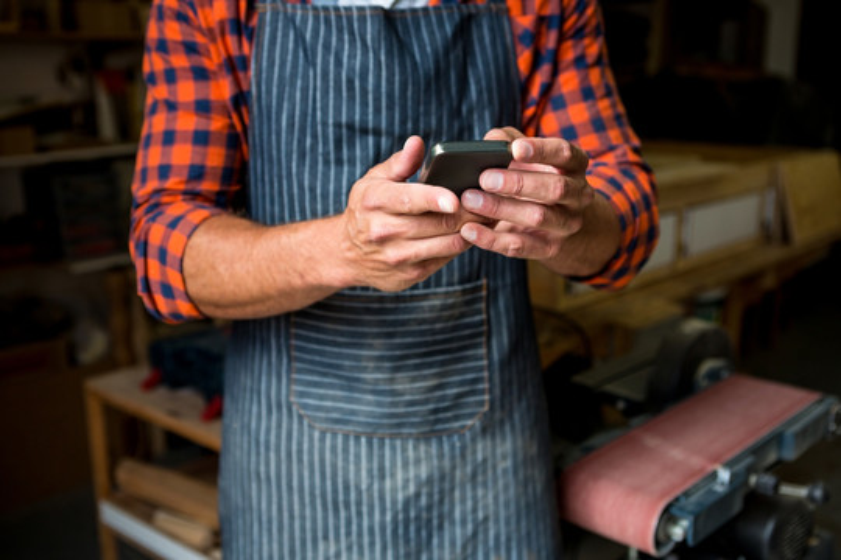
If I'm looking through this camera, how far away is the apron pocket?
a. 0.75 m b. 1.34 m
b.

Which has the larger depth value, the spot at pixel (443,227) or the spot at pixel (365,386)?
a. the spot at pixel (443,227) b. the spot at pixel (365,386)
b.

dist the smartphone at (463,162) to the apron pocket at (393,361)?
a. 0.34 m b. 0.58 m
a.

1.4 m: is the smartphone farther than that from the camera?
a. No b. Yes
a.

How far is the spot at pixel (324,279) from me, looking through this camera?
a. 0.83 m b. 1.20 m
b.

I need to know: is the spot at pixel (391,341) over 0.7 m from the camera?
a. No b. Yes
b.

